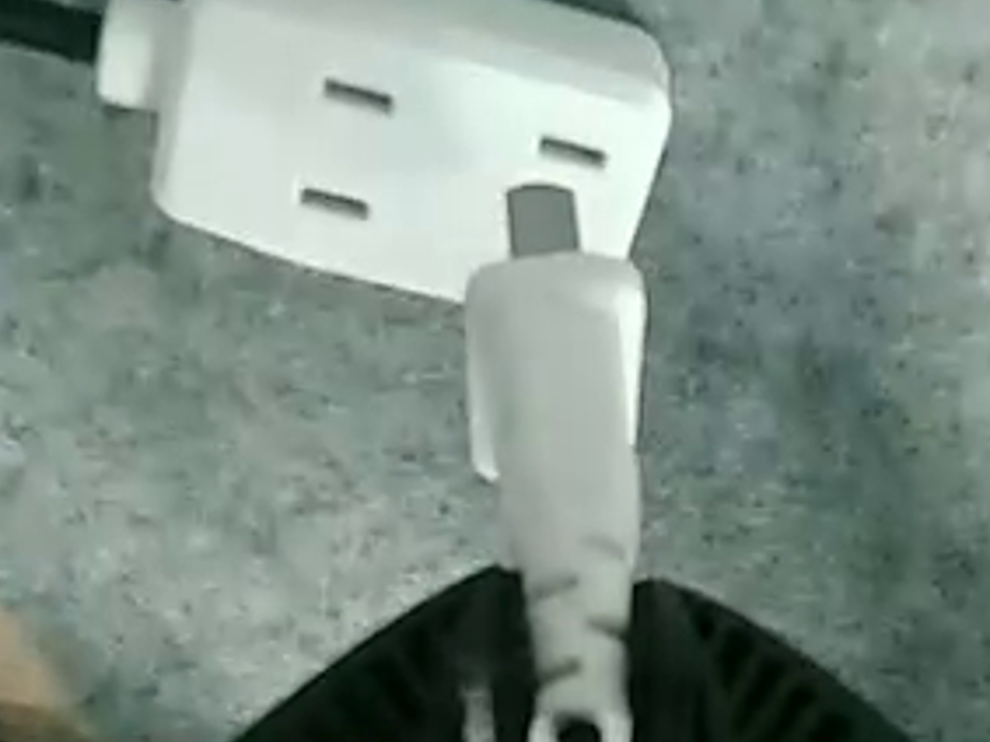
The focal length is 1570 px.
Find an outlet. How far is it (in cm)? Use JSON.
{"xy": [355, 103], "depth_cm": 15.5}
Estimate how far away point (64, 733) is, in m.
0.219
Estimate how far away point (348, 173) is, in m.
0.158
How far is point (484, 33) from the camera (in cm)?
15.5
